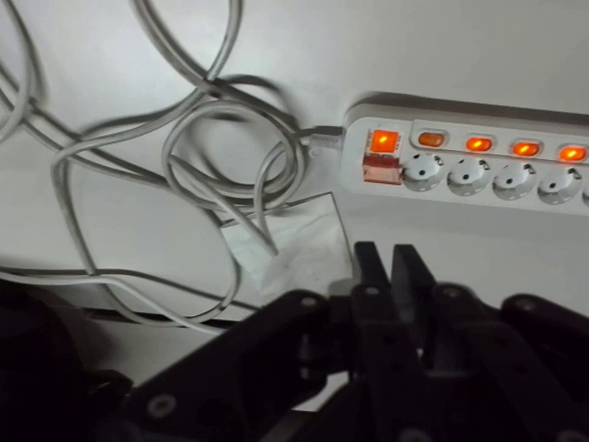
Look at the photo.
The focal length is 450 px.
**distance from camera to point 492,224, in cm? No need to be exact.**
48 centimetres

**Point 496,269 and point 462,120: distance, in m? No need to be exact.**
0.21 metres

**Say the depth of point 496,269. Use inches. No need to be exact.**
20 inches

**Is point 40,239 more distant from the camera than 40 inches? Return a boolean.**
false

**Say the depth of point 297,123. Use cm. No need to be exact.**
43 centimetres

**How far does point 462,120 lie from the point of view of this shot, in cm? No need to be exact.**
39 centimetres

